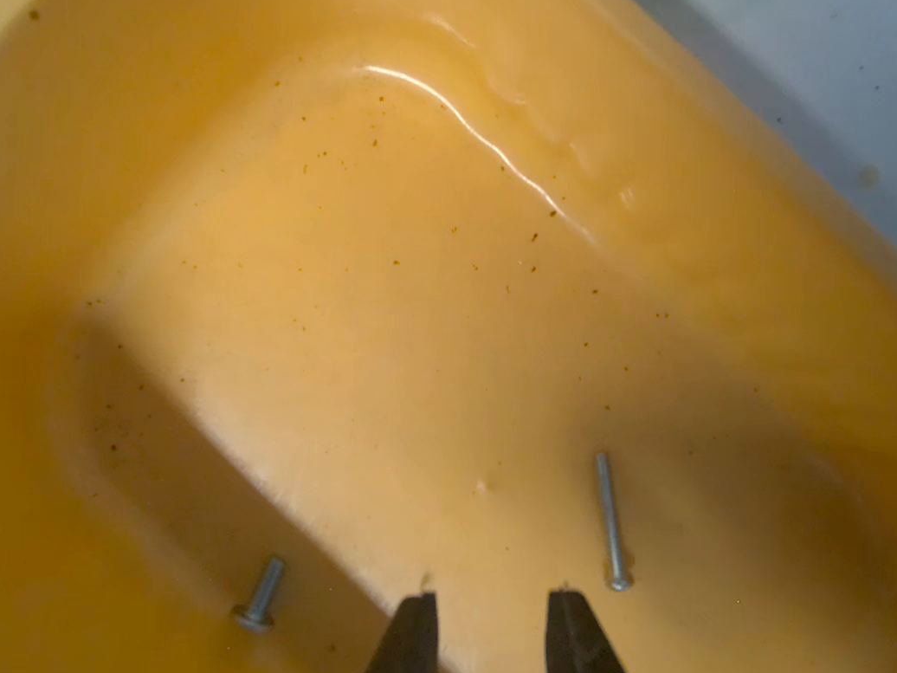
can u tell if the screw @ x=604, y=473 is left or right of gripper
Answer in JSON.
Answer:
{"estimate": "right"}
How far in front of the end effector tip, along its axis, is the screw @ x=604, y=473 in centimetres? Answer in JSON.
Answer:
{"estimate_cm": 6.0}
